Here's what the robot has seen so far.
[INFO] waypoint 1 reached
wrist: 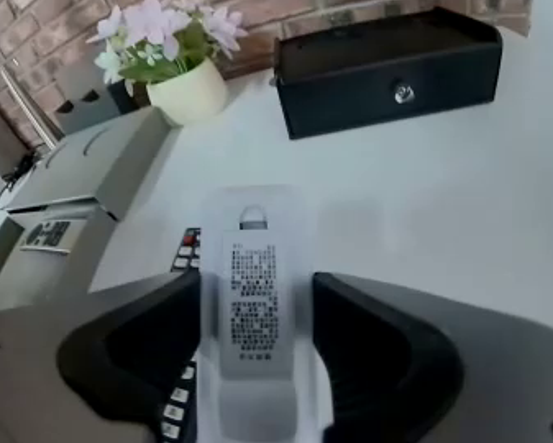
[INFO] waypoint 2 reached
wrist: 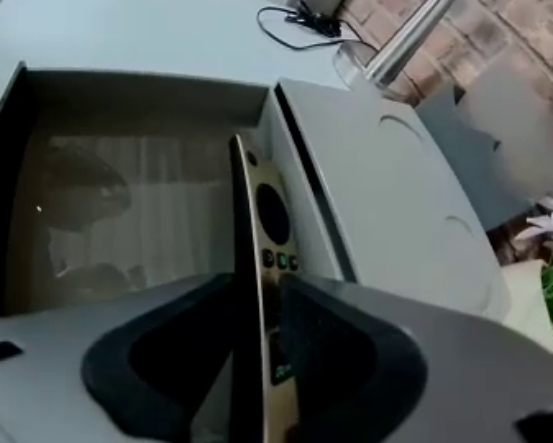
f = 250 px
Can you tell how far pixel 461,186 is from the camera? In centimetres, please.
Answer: Roughly 22.9 centimetres
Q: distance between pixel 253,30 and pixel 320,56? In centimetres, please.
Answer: Roughly 11.0 centimetres
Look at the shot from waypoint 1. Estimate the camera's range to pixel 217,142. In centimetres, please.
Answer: Roughly 30.3 centimetres
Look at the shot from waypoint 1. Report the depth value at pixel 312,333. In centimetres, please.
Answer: Roughly 11.0 centimetres
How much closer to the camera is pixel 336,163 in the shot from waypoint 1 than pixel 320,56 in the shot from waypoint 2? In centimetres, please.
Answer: 8.0 centimetres
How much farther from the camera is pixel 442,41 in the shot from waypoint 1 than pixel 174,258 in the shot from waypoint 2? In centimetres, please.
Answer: 5.6 centimetres
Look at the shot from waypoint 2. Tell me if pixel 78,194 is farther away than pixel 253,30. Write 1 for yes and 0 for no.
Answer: 0
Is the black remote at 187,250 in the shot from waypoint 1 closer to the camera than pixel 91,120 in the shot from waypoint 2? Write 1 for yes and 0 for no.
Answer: 0
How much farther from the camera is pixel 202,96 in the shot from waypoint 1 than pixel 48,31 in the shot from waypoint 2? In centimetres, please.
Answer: 18.7 centimetres
